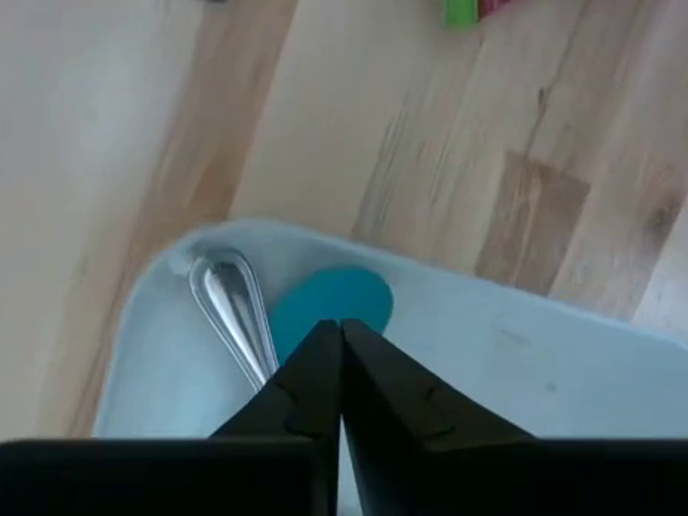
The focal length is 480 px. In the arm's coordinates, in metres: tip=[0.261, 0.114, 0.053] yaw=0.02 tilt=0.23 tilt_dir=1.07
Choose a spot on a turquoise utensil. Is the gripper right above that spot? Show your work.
Turquoise utensil: at (332, 307)
Where the gripper would land: (307, 283)
Gap right in the image ≈ 0.010 m
Gap up in the image ≈ -0.009 m
Image right, in the arm's axes = (cos(yaw), sin(yaw)) = (cos(0.02), sin(0.02)) = (1.000, 0.020)
Image up, in the arm's axes = (-sin(yaw), cos(yaw)) = (-0.020, 1.000)
Move = gap right × image right + gap up × image up = 0.010 × (1.000, 0.020) + (-0.009) × (-0.020, 1.000) = (0.010, -0.009) m
Target = tip + move = (0.261, 0.114) + (0.010, -0.009) = (0.271, 0.105) m
Distance to move = √(0.010² + (-0.009)²) = 0.013 m
Lined up (within 0.02 m)? 0.013 < 0.02, so yes
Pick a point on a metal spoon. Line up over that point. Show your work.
Metal spoon: at (238, 308)
Where the gripper would land: (307, 283)
Gap right in the image ≈ -0.024 m
Gap up in the image ≈ -0.008 m
Image right, in the arm's axes = (cos(yaw), sin(yaw)) = (cos(0.02), sin(0.02)) = (1.000, 0.020)
Image up, in the arm's axes = (-sin(yaw), cos(yaw)) = (-0.020, 1.000)
Move = gap right × image right + gap up × image up = -0.024 × (1.000, 0.020) + (-0.008) × (-0.020, 1.000) = (-0.024, -0.008) m
Target = tip + move = (0.261, 0.114) + (-0.024, -0.008) = (0.237, 0.106) m
Distance to move = √((-0.024)² + (-0.008)²) = 0.025 m
Lined up before the move (within 0.02 m)? 0.025 ≥ 0.02, so no
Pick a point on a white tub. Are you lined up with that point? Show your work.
White tub: at (595, 373)
Where the gripper would land: (307, 283)
Gap right in the image ≈ 0.127 m
Gap up in the image ≈ -0.046 m
Image right, in the arm's axes = (cos(yaw), sin(yaw)) = (cos(0.02), sin(0.02)) = (1.000, 0.020)
Image up, in the arm's axes = (-sin(yaw), cos(yaw)) = (-0.020, 1.000)
Move = gap right × image right + gap up × image up = 0.127 × (1.000, 0.020) + (-0.046) × (-0.020, 1.000) = (0.128, -0.043) m
Target = tip + move = (0.261, 0.114) + (0.128, -0.043) = (0.389, 0.071) m
Distance to move = √(0.128² + (-0.043)²) = 0.135 m
Lined up (within 0.02 m)? 0.135 ≥ 0.02, so no
